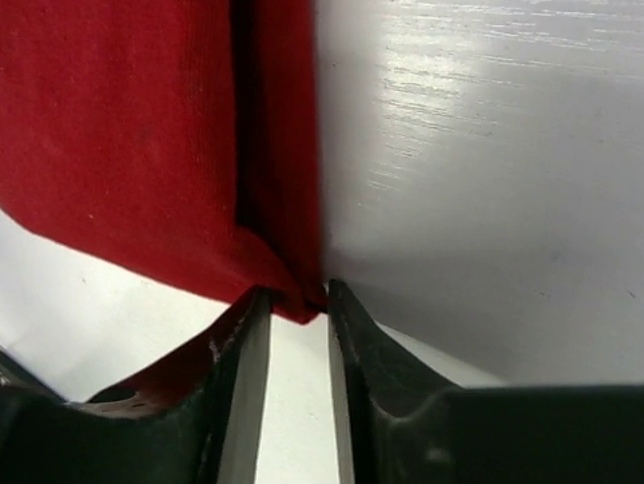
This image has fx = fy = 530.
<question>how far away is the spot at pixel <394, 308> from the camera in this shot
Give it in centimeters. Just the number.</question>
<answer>14.3</answer>
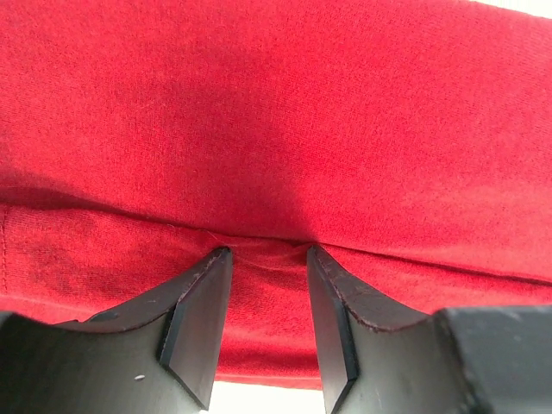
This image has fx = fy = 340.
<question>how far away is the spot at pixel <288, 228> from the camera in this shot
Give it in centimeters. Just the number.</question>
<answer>14.3</answer>
